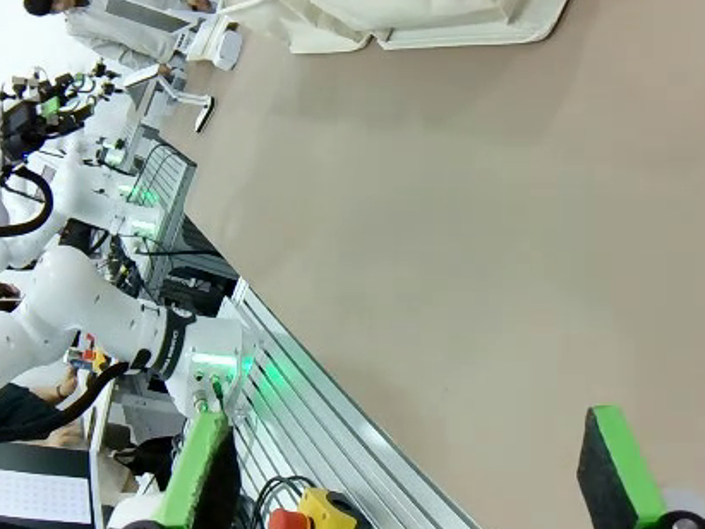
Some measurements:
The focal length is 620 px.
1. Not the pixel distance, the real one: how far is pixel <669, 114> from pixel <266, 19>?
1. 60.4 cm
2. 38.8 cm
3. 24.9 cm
1
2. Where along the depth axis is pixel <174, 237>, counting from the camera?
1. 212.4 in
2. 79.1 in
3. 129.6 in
2
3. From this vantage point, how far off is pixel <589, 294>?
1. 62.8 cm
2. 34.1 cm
2
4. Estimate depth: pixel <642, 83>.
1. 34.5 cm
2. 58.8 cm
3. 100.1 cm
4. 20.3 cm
1
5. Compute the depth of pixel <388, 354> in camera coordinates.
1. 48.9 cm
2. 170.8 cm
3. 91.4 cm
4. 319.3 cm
1
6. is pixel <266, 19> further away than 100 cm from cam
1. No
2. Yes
1
